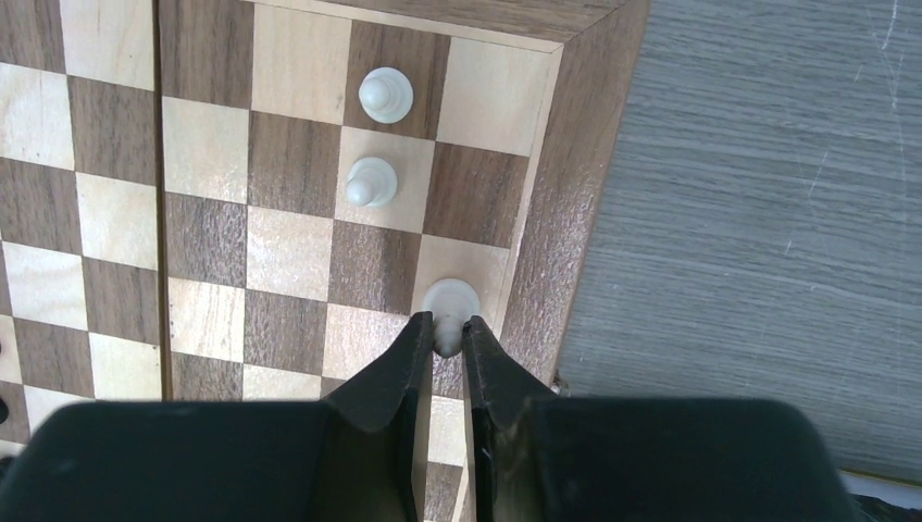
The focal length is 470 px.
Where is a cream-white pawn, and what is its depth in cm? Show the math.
Pixel: (385, 89)
Edge pixels: (385, 67), (385, 123)
Apparent size = 123 - 67 = 56 px
True size ≈ 1.6 cm
Depth = focal length · true size / apparent size = 470 · 1.6 / 56 = 13.4 cm
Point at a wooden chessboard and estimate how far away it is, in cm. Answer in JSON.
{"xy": [177, 162], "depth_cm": 15.3}
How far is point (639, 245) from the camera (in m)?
0.180
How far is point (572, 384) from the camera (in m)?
0.202
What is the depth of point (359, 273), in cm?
16.3
